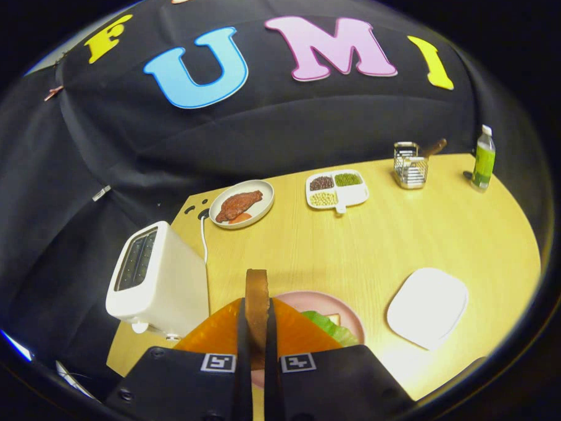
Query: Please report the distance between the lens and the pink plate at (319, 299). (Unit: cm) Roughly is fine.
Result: 30
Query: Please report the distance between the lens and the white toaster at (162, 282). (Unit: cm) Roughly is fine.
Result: 24
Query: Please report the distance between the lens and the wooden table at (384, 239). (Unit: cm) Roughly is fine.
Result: 38
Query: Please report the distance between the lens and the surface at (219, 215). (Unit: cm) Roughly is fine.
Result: 57
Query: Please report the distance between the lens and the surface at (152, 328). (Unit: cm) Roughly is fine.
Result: 21
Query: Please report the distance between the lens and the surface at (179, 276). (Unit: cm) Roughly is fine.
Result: 29
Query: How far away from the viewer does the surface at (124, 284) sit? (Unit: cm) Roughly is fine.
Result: 23
